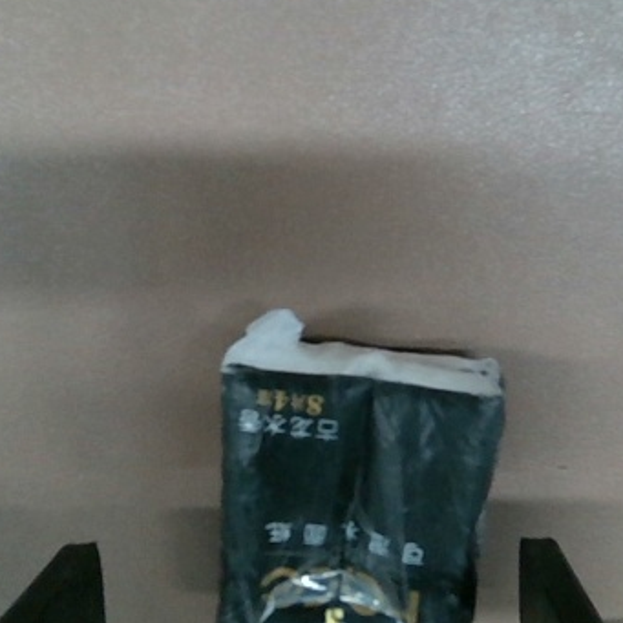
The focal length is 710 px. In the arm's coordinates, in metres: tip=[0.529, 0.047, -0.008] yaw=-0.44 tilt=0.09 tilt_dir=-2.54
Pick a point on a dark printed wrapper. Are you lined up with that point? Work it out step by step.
Dark printed wrapper: pixel (360, 541)
Where the gripper would land: (312, 554)
Gap right in the picture ≈ 0.013 m
Gap up in the picture ≈ 0.024 m
Picture right, in the arm's axes = (cos(yaw), sin(yaw)) = (cos(-0.44), sin(-0.44)) = (0.905, -0.426)
Picture up, in the arm's axes = (-sin(yaw), cos(yaw)) = (0.426, 0.905)
Move = gap right × picture right + gap up × picture up = 0.013 × (0.905, -0.426) + 0.024 × (0.426, 0.905) = (0.022, 0.016) m
New position = tip + move = (0.529, 0.047) + (0.022, 0.016) = (0.551, 0.063) m
Distance to move = √(0.022² + 0.016²) = 0.027 m
Lined up (within 0.02 m)? 0.027 ≥ 0.02, so no
